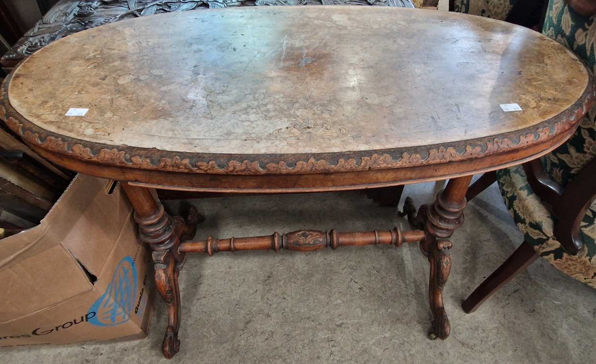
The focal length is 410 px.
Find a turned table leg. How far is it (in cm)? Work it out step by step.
Location: (163, 254)
Endpoints: (148, 188), (177, 351)
Apparent span = sqrt((177 - 148)**2 + (351 - 188)**2) = 166 px
Real span ~ 47.0 cm
Depth = focal length * real span / apparent span = 410 * 47.0 / 166 = 116.1 cm
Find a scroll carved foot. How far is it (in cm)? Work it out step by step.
Location: (169, 298)
Endpoints: (165, 252), (173, 355)
Apparent span = sqrt((173 - 165)**2 + (355 - 252)**2) = 103 px
Real span ~ 29.8 cm
Depth = focal length * real span / apparent span = 410 * 29.8 / 103 = 118.6 cm
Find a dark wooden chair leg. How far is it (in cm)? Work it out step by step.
Location: (500, 276)
Endpoints: (463, 310), (533, 248)
Apparent span = sqrt((533 - 463)**2 + (310 - 248)**2) = 94 px
Real span ~ 26.2 cm
Depth = focal length * real span / apparent span = 410 * 26.2 / 94 = 114.3 cm
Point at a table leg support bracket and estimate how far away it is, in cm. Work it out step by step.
Location: (302, 241)
Endpoints: (178, 248), (424, 234)
Apparent span = sqrt((424 - 178)**2 + (248 - 234)**2) = 246 px
Real span ~ 71.8 cm
Depth = focal length * real span / apparent span = 410 * 71.8 / 246 = 119.7 cm
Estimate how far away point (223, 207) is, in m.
1.65
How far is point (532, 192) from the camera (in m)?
1.03
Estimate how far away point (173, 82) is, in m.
0.91
